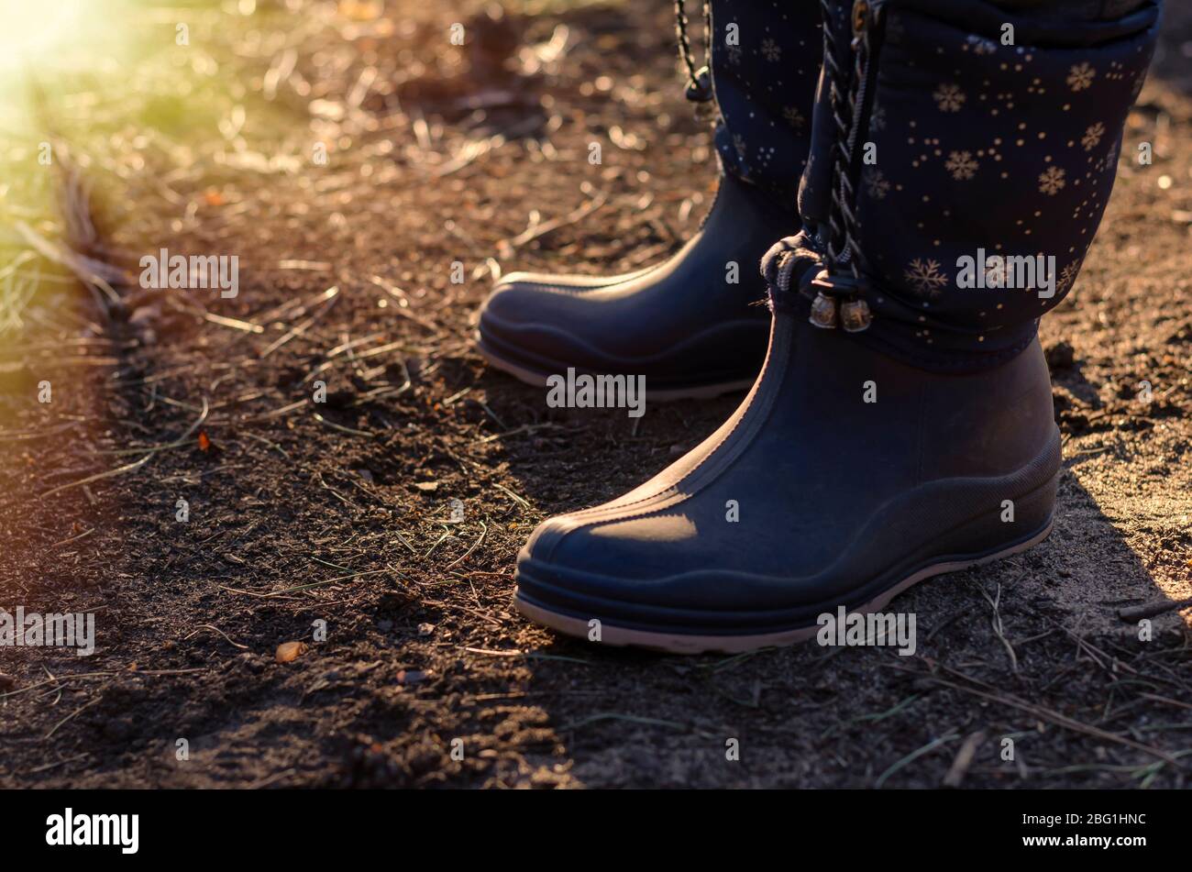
**Question:** Which is nearer in depth, pixel (438, 436) or the boot rubber sole at (752, 641)?
**Answer:** boot rubber sole at (752, 641)

**Question:** Along the viewing direction, how far away is the black rubber boot at (806, 501)? I need it in millimeters. Leave out the unit.
**Answer:** 919

**Question:** Pixel (688, 693) or pixel (333, 447), farther from camera?
**Answer:** pixel (333, 447)

**Question:** What's the z-distance of pixel (573, 646) from the camera? I need it in millimeters. Leave out the unit.
**Answer:** 919

